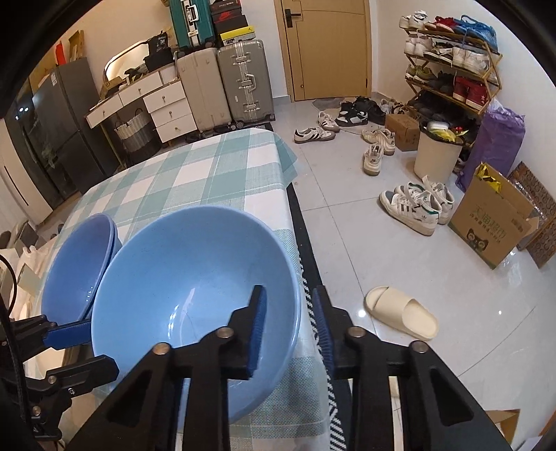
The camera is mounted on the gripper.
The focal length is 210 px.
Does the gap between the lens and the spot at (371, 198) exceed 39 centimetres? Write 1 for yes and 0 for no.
1
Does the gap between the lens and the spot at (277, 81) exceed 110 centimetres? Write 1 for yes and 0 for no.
1
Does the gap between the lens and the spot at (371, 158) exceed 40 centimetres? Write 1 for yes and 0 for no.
1
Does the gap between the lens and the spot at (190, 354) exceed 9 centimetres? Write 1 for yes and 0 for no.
0
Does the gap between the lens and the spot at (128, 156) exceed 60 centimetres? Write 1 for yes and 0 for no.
1
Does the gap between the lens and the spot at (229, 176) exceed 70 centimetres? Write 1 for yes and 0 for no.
0
